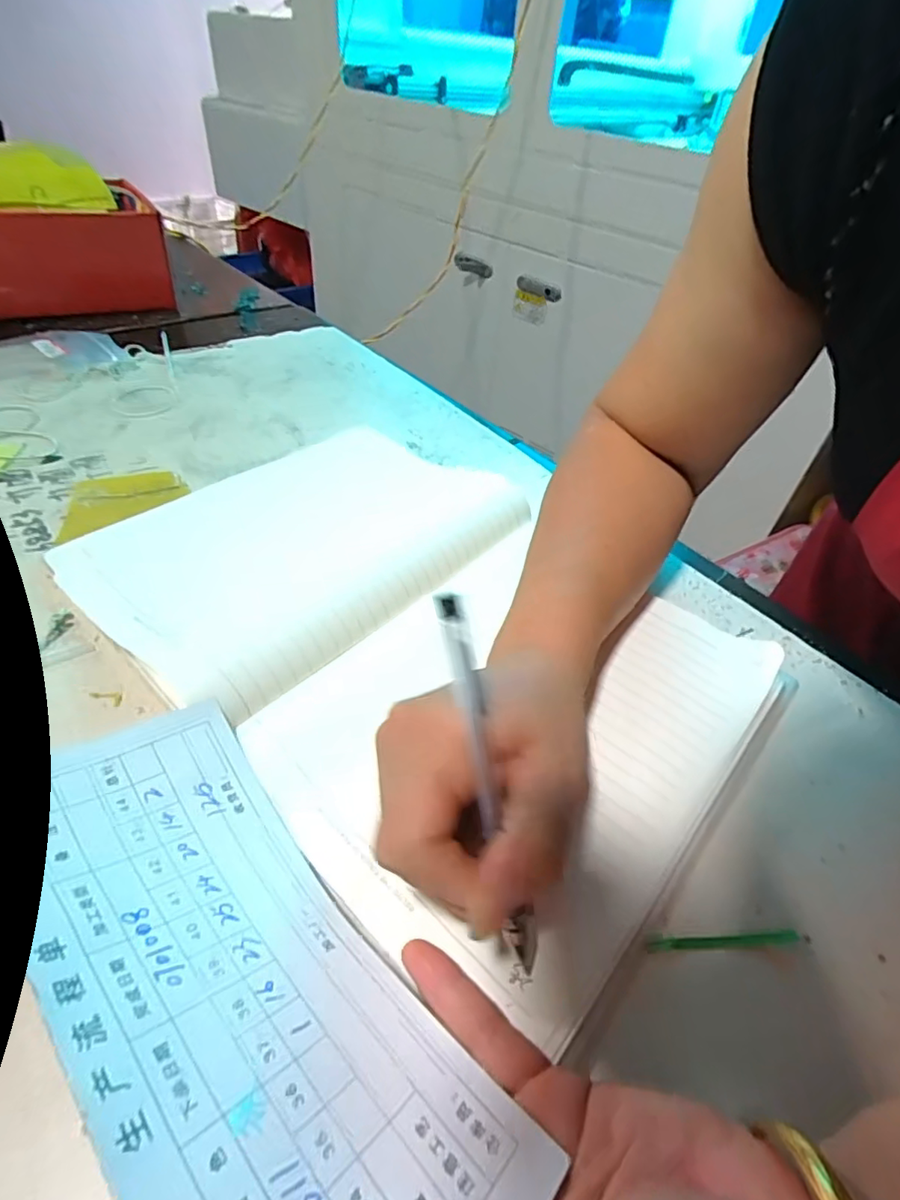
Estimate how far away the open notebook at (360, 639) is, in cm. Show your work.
Edges: (47, 553), (653, 917)
True span ≈ 40.5 cm
Span in pixels = √((653 − 47)² + (917 − 553)²) = 707 px
Focal length ≈ 560 px
Depth = focal length × true span / span in pixels = 560 × 40.5 / 707 = 32.1 cm
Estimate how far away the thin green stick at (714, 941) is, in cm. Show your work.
Edges: (645, 946), (801, 937)
True span ≈ 6.3 cm
Span in pixels = √((801 − 645)² + (946 − 937)²) = 156 px
Depth = focal length × true span / span in pixels = 560 × 6.3 / 156 = 22.6 cm
